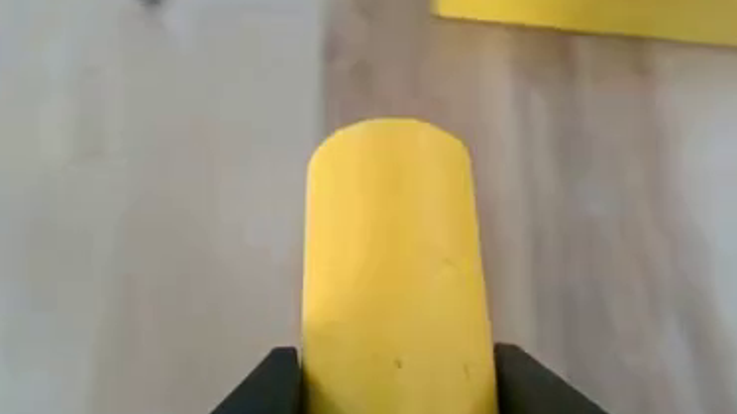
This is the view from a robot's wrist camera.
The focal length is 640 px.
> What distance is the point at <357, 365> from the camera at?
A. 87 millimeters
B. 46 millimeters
A. 87 millimeters
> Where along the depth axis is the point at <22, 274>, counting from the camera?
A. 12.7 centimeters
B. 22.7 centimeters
A. 12.7 centimeters
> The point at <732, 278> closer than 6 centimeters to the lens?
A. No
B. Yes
A. No
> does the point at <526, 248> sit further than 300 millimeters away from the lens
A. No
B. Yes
A. No
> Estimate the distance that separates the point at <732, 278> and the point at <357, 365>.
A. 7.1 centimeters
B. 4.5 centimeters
A. 7.1 centimeters
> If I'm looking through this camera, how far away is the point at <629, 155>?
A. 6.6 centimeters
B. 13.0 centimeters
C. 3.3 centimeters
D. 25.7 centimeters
B. 13.0 centimeters
